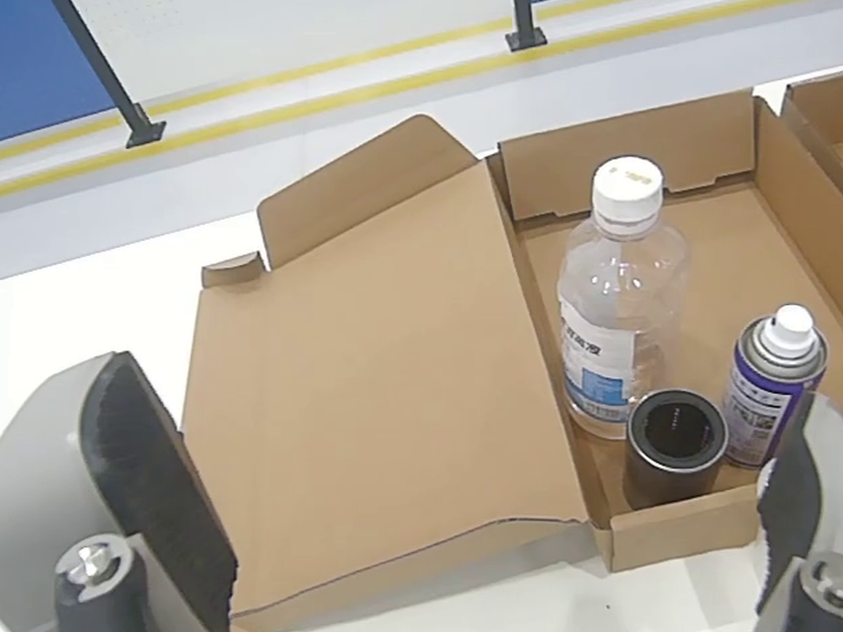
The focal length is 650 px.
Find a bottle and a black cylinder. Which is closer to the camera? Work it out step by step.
Bottle: at (625, 263), depth: about 29.8 cm
Black cylinder: at (678, 425), depth: about 34.1 cm
Compare the depths: 29.8 < 34.1
Closer: bottle
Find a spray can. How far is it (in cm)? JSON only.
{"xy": [780, 351], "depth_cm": 30.9}
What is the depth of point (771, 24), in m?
2.125
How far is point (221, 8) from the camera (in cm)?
214.7
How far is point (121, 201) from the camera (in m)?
2.156
